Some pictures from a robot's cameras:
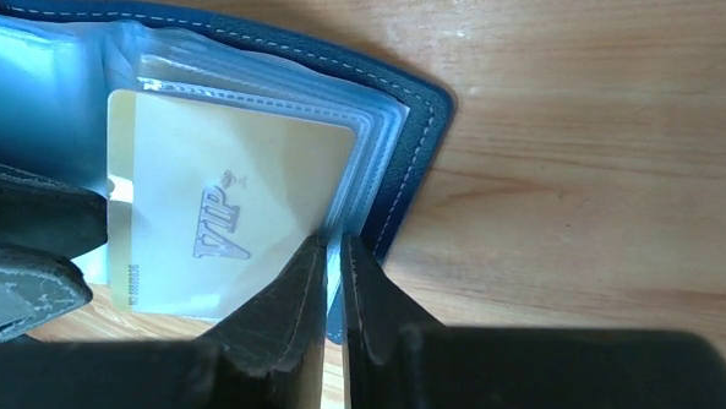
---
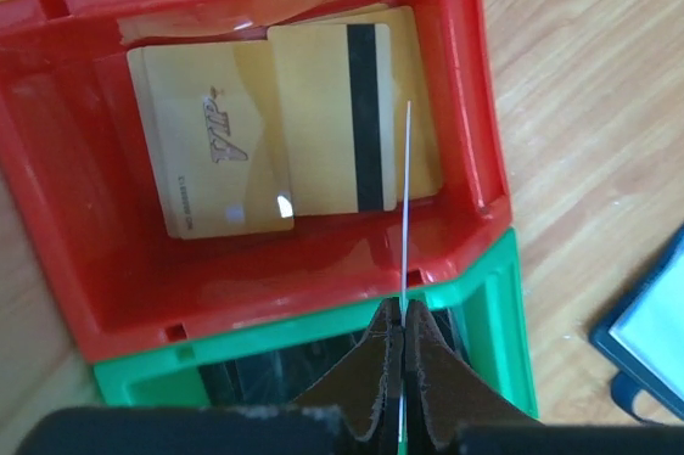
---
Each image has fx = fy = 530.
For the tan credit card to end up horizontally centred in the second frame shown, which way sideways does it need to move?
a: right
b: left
a: right
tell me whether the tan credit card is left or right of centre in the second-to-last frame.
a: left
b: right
a: left
